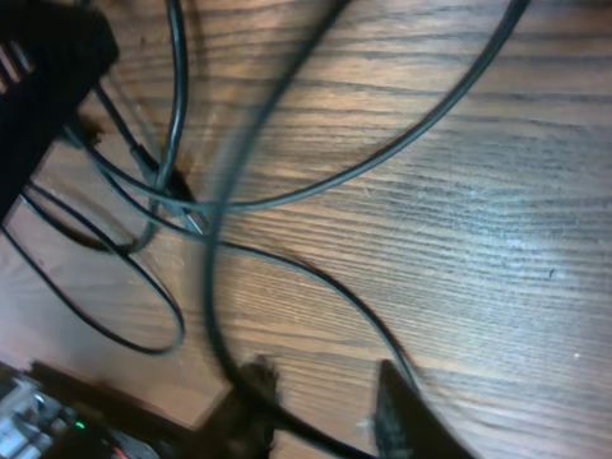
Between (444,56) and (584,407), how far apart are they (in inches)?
5.81

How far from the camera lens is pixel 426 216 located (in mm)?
143

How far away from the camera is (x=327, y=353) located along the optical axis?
22.4cm

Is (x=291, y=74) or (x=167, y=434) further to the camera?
(x=167, y=434)

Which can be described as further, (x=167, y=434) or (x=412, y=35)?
(x=167, y=434)

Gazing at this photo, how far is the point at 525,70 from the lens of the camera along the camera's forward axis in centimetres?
10.3

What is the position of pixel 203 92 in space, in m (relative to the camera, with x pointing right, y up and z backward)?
(-0.039, 0.052, -0.159)

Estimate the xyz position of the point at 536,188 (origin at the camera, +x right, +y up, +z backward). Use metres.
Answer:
(0.069, 0.012, -0.119)

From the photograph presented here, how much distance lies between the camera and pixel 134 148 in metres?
0.189

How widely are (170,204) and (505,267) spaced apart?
0.493ft

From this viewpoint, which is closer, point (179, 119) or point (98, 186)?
point (179, 119)

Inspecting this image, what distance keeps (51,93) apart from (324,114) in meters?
0.084

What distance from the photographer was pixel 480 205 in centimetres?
13.1

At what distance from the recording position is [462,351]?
6.80 inches

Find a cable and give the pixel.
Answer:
(209, 277)

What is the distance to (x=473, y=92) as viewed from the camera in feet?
0.368

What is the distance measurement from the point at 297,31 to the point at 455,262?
9.5cm

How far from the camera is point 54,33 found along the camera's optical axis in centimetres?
12.9
